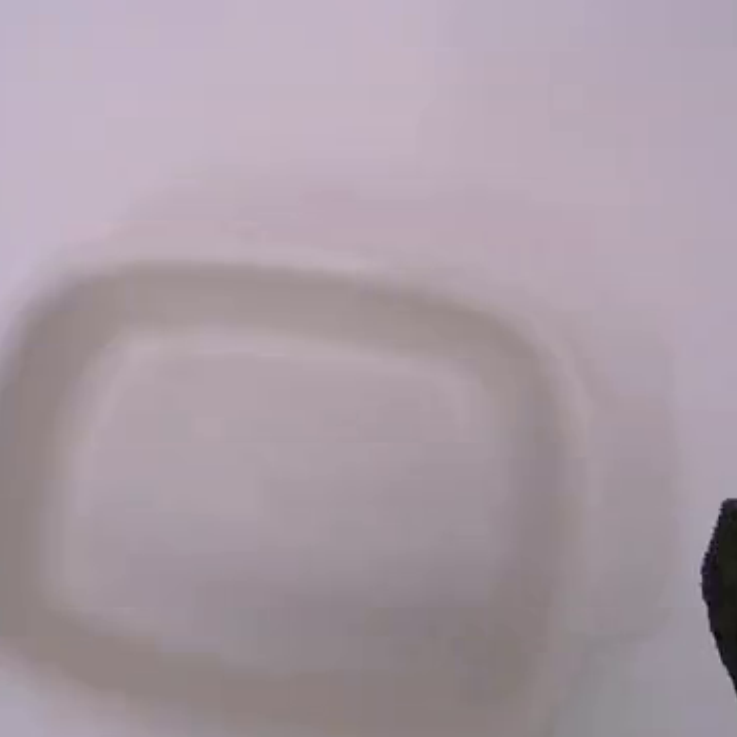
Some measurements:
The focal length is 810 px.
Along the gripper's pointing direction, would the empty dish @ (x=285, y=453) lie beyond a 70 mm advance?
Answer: Yes
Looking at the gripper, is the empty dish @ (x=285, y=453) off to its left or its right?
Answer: Left
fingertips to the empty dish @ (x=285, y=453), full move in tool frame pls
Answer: Left: 15 mm; down: 109 mm; forward: 148 mm
